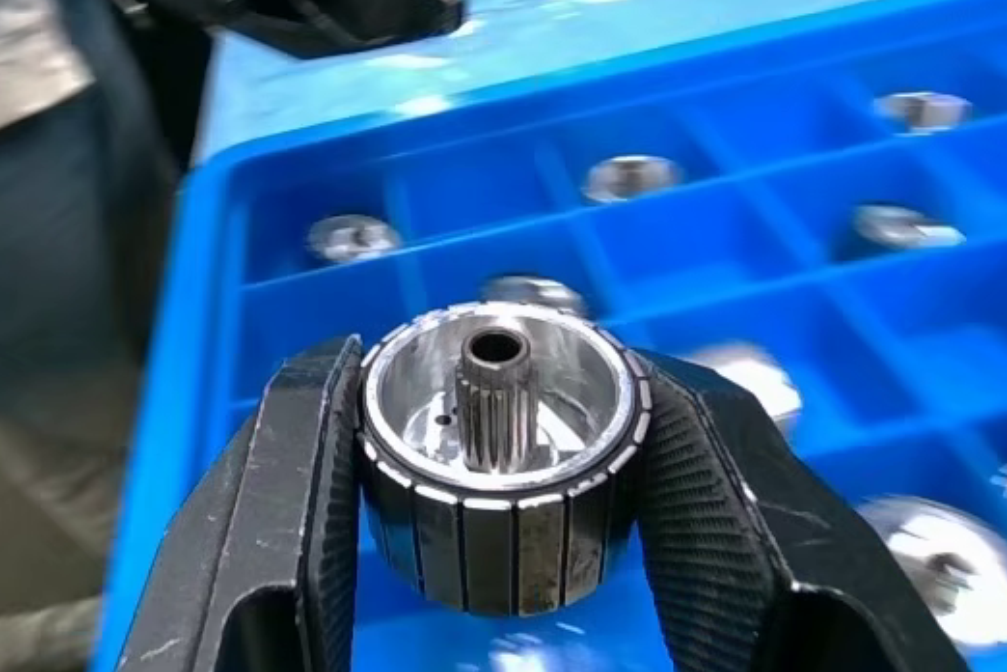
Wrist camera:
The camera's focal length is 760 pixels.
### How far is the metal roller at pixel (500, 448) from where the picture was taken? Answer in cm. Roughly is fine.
I'd say 8 centimeters.

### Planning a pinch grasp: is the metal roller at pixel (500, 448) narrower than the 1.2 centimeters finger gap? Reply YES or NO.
NO

